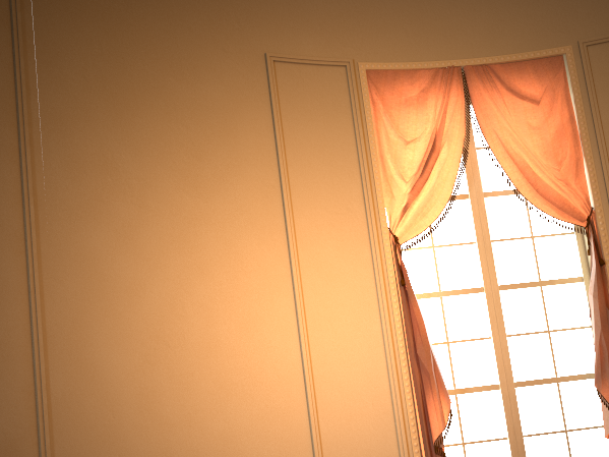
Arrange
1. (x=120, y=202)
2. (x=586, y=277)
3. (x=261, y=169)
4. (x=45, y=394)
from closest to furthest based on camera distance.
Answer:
(x=45, y=394) → (x=120, y=202) → (x=261, y=169) → (x=586, y=277)

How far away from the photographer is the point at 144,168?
489 cm

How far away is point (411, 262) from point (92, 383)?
227 cm

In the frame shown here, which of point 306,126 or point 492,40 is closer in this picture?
point 306,126

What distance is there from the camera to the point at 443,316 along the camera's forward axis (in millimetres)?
5594

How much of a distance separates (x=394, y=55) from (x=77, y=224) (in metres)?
2.43

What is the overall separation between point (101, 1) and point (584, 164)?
3030mm

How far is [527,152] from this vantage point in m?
5.71

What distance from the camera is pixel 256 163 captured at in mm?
5308

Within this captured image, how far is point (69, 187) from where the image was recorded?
453 cm

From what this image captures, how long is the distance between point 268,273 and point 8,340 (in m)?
1.59

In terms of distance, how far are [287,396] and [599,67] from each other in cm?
291

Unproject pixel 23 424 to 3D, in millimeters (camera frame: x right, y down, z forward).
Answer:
(-1232, 860, 3925)

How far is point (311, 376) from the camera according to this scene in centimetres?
500

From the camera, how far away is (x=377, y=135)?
5.66 meters

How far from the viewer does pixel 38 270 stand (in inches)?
167

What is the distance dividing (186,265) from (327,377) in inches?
40.1

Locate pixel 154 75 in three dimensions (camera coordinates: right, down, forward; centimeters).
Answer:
(-83, -83, 512)

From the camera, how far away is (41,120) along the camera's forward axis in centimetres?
452

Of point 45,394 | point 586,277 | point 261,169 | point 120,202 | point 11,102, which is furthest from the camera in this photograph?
point 586,277

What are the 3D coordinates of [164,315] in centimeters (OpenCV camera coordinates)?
(-73, 45, 467)

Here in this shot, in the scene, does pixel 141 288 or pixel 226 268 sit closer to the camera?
pixel 141 288
